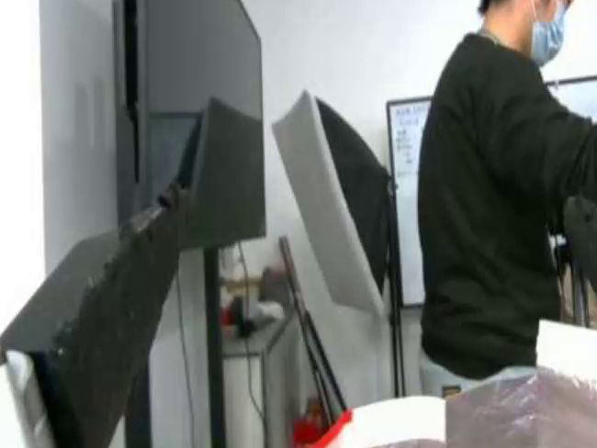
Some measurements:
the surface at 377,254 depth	182 centimetres
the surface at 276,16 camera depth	300 centimetres
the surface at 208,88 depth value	103 centimetres
